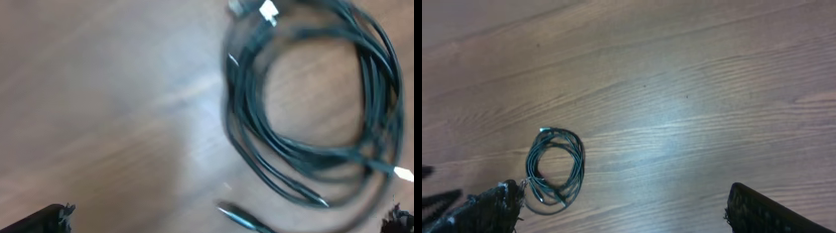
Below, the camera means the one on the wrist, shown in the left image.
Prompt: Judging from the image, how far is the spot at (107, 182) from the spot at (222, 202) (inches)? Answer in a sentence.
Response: Between the spot at (107, 182) and the spot at (222, 202), the distance is 3.4 inches.

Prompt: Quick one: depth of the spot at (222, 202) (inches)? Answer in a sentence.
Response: In camera coordinates, the spot at (222, 202) has a depth of 10.1 inches.

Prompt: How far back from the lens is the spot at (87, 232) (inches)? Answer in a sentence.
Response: Along the camera's viewing axis, the spot at (87, 232) is 9.6 inches out.

